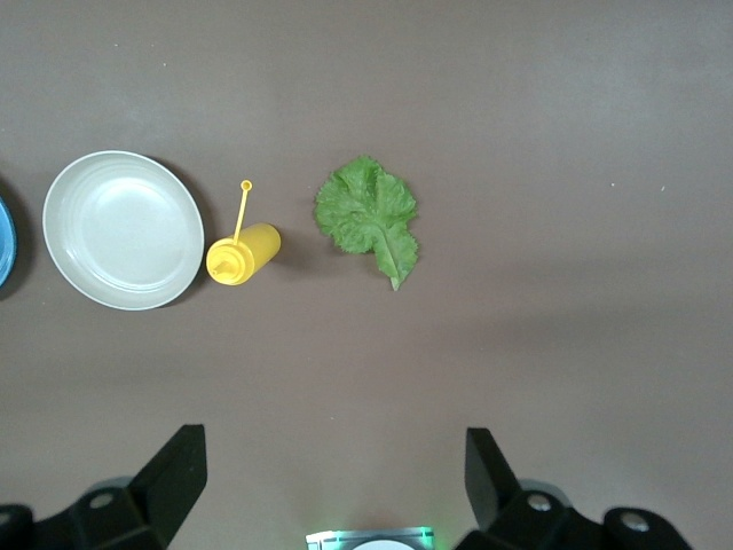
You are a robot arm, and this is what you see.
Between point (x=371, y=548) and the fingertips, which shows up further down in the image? Point (x=371, y=548)
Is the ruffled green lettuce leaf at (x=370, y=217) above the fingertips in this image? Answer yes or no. Yes
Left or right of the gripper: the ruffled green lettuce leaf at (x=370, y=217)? Right
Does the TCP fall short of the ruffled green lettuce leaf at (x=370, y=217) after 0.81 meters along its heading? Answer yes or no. No
